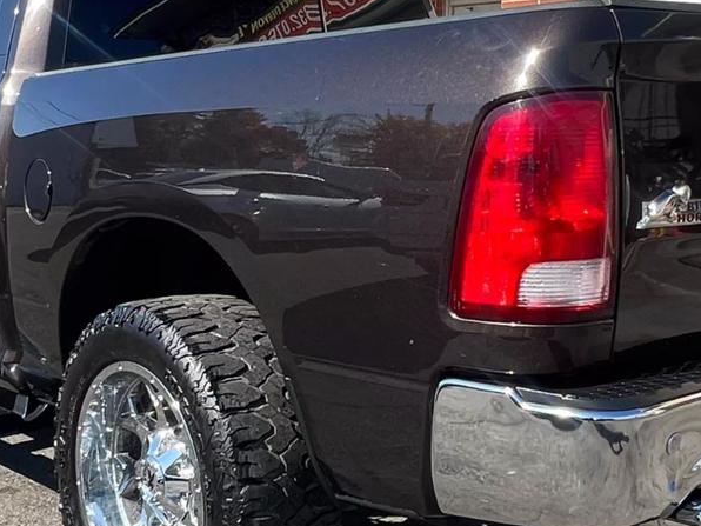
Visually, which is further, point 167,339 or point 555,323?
point 167,339

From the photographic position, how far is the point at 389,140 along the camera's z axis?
2.16m

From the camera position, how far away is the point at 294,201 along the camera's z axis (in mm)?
2340

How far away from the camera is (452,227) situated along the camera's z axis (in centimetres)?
204

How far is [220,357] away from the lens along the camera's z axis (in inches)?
98.9

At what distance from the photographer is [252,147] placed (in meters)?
2.45

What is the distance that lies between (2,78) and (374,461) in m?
1.90

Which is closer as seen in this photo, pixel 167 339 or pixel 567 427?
pixel 567 427

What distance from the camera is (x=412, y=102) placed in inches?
83.9

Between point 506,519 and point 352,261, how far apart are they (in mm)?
596

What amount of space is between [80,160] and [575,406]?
5.47ft

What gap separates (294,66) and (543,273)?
0.80 m

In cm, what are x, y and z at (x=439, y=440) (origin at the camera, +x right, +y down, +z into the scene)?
(18, 35, 211)

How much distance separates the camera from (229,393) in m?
2.46

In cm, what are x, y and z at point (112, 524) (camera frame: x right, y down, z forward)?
(-65, 71, 294)

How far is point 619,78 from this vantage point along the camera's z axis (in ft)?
6.58

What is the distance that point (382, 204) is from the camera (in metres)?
2.15

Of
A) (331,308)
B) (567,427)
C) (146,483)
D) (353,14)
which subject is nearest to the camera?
(567,427)

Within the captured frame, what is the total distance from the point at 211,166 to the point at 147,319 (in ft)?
1.40

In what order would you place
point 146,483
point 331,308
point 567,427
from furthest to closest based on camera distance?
1. point 146,483
2. point 331,308
3. point 567,427

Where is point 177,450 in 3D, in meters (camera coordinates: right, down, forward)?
(-0.44, 0.47, 2.73)

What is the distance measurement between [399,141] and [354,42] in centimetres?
30

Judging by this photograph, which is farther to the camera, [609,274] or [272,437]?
[272,437]
